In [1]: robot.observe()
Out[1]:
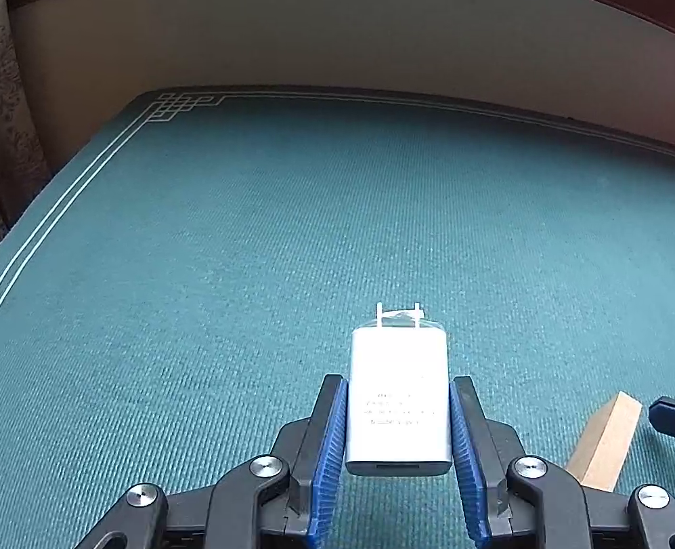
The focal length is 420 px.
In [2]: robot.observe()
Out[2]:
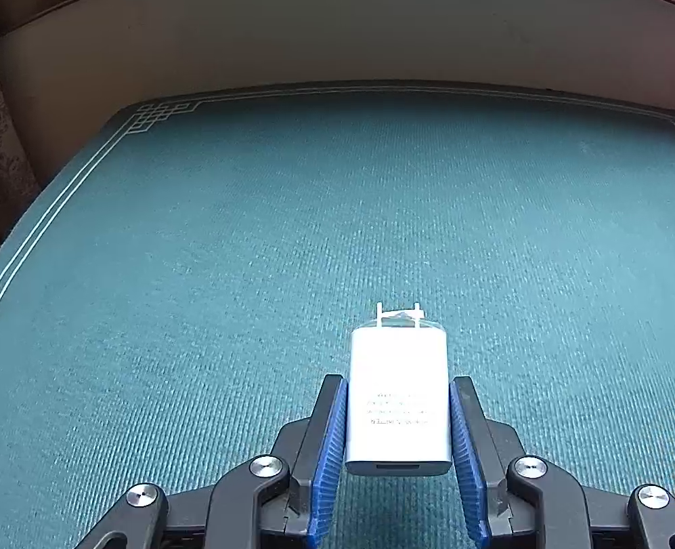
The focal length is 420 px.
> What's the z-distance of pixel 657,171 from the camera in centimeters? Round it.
roughly 27 cm
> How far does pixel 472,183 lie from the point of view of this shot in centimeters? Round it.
roughly 26 cm
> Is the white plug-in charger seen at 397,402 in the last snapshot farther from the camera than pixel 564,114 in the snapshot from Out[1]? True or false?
false
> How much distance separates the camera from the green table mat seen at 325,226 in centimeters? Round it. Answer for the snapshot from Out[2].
roughly 24 cm
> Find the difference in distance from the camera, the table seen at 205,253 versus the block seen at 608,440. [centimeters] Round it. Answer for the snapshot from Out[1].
roughly 11 cm
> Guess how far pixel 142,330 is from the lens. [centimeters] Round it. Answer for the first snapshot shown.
roughly 20 cm
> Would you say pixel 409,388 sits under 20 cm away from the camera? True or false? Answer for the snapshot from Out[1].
true
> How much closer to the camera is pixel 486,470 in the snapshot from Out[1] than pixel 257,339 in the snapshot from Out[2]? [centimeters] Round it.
11 cm
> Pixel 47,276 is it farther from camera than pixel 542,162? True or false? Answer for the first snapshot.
false
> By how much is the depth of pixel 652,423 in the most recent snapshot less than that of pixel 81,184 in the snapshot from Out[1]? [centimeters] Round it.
16 cm
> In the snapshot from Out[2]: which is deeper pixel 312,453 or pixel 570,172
pixel 570,172
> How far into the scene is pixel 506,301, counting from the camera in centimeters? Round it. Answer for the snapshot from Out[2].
roughly 19 cm
